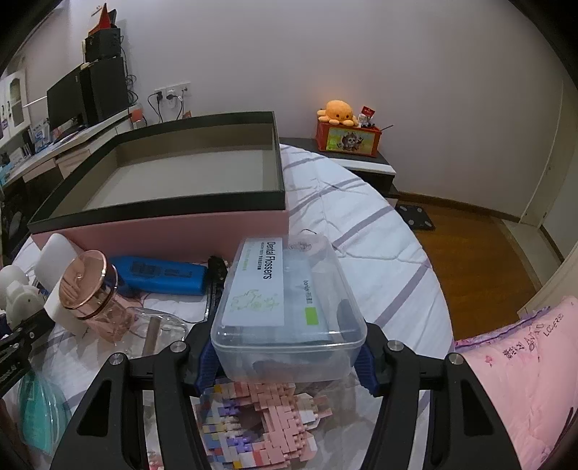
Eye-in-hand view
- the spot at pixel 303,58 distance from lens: 864mm
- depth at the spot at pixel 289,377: 83mm
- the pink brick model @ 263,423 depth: 77mm
